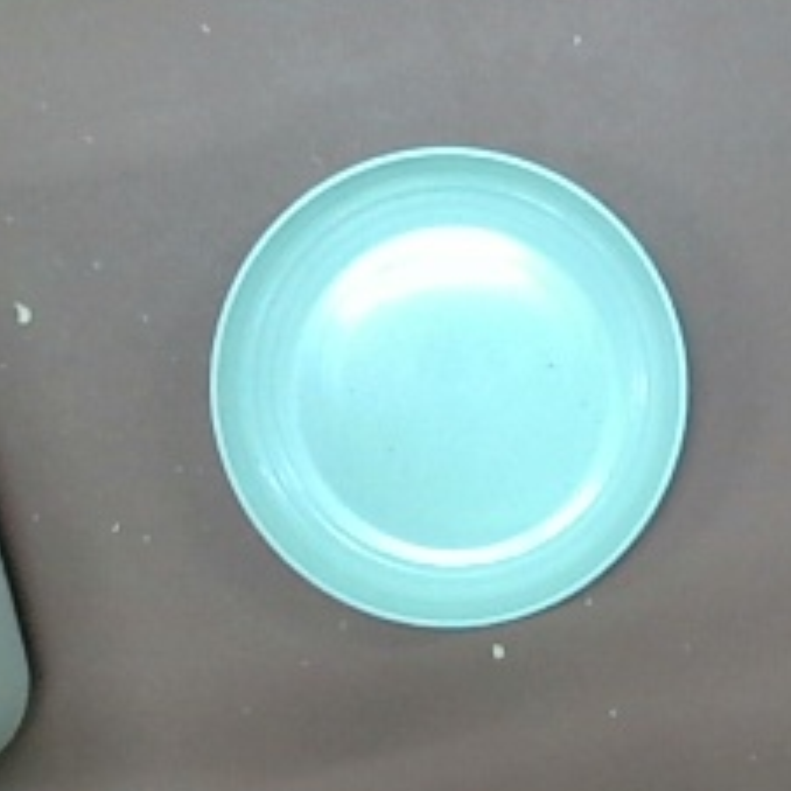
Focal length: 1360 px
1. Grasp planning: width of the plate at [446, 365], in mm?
198 millimeters
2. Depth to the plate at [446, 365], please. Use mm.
580 millimeters
